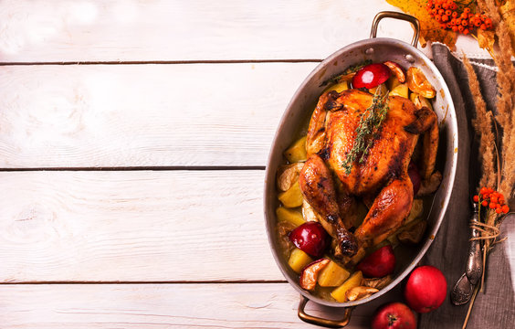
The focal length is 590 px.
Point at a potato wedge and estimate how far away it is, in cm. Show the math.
Location: (332, 275)
Opposite edges: (318, 280), (347, 270)
Size in the image = √((347 − 318)² + (280 − 270)²) = 31 px
Physical size ≈ 4.5 cm
Depth = focal length × physical size ÷ size in the image = 590 × 4.5 ÷ 31 = 85.6 cm
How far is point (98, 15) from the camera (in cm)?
104.6
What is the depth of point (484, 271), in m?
0.899
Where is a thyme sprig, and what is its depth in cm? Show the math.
Location: (367, 130)
Opposite edges: (347, 174), (384, 93)
Size in the image = √((384 − 347)² + (174 − 93)²) = 89 px
Physical size ≈ 12.4 cm
Depth = focal length × physical size ÷ size in the image = 590 × 12.4 ÷ 89 = 82.2 cm
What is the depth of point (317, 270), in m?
0.857
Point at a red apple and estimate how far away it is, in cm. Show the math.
Location: (425, 289)
Opposite edges: (418, 312), (434, 267)
Size in the image = √((434 − 418)² + (312 − 267)²) = 48 px
Physical size ≈ 7.0 cm
Depth = focal length × physical size ÷ size in the image = 590 × 7.0 ÷ 48 = 86.0 cm
